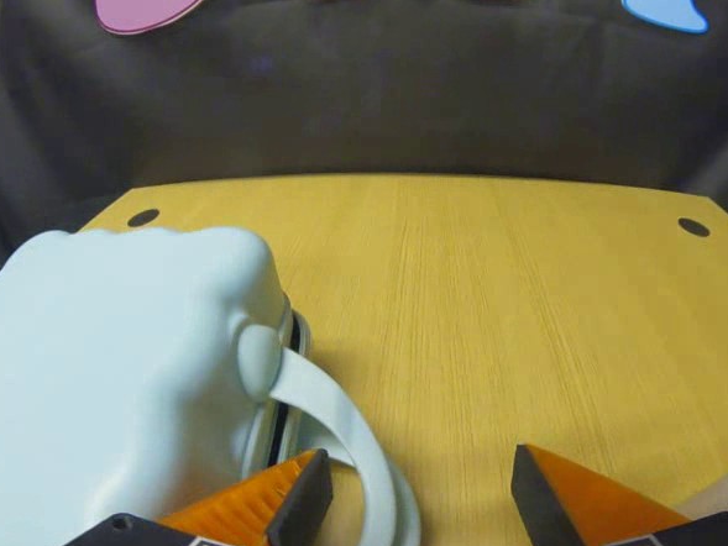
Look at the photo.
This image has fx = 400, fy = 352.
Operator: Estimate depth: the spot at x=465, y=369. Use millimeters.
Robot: I'd say 286 mm.
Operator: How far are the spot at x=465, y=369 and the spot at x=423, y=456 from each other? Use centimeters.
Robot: That's roughly 8.7 cm.
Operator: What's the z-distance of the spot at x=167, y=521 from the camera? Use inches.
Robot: Approximately 3.3 in.
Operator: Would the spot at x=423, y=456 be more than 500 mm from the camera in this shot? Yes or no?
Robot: no
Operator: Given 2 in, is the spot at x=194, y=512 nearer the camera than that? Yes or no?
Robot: no
